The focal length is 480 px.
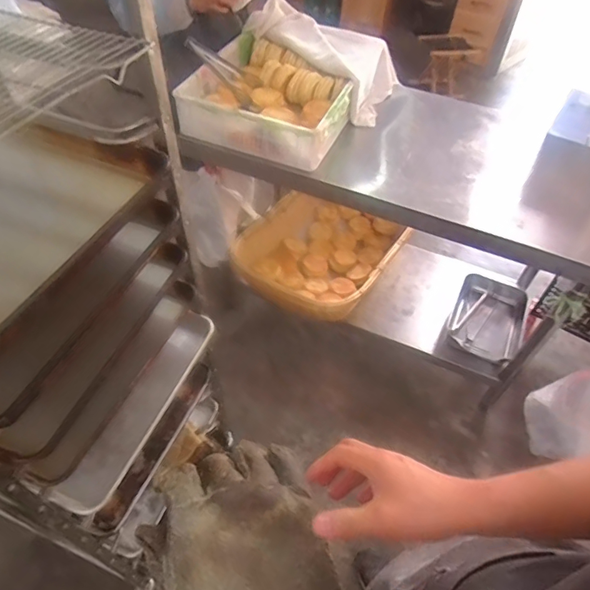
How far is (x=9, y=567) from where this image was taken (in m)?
1.385

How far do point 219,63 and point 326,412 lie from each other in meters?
1.213

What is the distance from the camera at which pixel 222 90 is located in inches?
53.64

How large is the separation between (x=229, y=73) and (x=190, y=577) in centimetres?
131.4

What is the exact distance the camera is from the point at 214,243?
157.5 centimetres

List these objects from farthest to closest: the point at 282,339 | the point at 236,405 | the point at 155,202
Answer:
the point at 282,339
the point at 236,405
the point at 155,202

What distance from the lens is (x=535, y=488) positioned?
401 millimetres

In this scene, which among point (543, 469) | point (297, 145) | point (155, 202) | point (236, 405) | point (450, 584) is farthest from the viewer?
point (236, 405)

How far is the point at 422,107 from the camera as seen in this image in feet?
4.726

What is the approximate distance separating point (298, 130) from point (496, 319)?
1071 mm

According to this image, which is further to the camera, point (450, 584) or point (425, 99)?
point (425, 99)

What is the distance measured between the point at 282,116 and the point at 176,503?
1.077 meters

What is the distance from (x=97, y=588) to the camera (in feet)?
4.437

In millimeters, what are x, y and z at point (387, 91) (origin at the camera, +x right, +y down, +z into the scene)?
(301, -659, 1541)

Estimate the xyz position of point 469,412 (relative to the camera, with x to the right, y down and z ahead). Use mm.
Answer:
(651, 439, 1772)

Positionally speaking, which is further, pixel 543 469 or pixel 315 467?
pixel 315 467

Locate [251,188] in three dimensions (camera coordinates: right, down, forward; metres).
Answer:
(-0.192, -0.471, 2.104)

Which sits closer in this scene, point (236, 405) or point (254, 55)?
point (254, 55)

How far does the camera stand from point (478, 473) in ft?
5.229

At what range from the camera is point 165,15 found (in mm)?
1333

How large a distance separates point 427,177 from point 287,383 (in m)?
0.921

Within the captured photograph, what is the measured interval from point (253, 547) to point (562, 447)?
1.182m

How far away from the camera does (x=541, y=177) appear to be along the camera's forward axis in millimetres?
1443
